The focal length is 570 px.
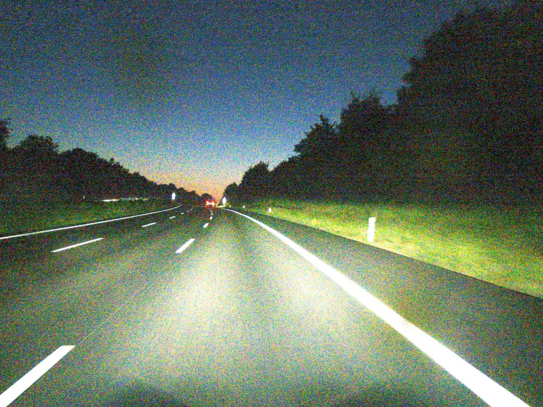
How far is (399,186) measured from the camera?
110 feet

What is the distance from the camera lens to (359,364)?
5.52 metres

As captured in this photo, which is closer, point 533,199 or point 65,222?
point 533,199

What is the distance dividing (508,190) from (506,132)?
6.84 feet

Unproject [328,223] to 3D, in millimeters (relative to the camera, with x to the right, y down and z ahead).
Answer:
(3706, 1238, 37145)

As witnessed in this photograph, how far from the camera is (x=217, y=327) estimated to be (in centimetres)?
700

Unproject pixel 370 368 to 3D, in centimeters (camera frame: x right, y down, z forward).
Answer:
(93, 148, 537)

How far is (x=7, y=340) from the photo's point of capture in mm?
6197

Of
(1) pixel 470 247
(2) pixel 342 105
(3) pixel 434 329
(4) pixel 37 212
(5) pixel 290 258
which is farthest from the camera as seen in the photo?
(2) pixel 342 105

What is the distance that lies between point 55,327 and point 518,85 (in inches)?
838

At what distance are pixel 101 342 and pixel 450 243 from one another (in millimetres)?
12877

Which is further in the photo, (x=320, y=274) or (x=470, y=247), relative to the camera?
(x=470, y=247)

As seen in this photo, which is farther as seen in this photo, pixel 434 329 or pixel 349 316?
pixel 349 316

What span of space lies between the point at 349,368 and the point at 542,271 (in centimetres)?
745

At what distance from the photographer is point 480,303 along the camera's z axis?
29.4 feet

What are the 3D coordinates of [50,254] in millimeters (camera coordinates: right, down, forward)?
(-6436, 1405, 16474)

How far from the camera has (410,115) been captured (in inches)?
1408

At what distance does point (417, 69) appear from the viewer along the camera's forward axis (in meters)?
30.8

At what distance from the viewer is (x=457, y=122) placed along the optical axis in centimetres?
2917

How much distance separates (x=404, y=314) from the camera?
795cm

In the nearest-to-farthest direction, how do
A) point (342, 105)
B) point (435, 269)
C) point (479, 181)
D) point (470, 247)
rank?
point (435, 269) → point (470, 247) → point (479, 181) → point (342, 105)

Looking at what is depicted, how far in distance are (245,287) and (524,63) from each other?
17.4 m

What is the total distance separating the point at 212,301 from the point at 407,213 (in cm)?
2235
